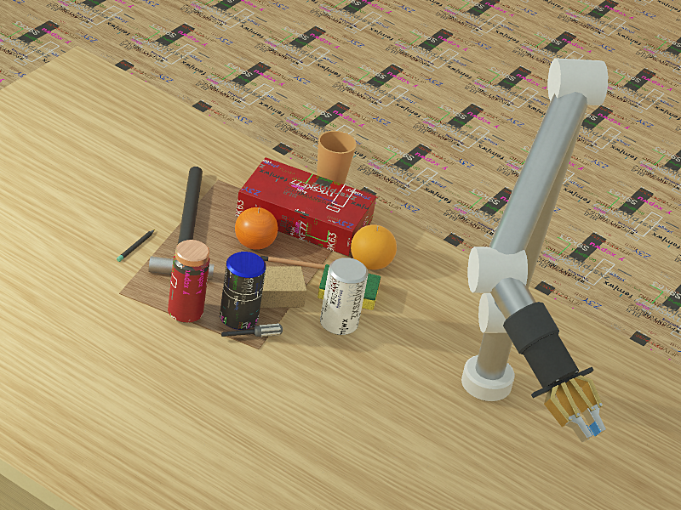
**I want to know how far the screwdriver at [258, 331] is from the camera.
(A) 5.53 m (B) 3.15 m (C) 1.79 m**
(B) 3.15 m

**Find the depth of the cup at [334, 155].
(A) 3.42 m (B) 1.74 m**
(A) 3.42 m

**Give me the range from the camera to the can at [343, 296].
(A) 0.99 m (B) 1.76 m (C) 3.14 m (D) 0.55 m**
(C) 3.14 m

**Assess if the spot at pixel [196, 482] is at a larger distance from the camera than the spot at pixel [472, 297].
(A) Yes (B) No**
(B) No

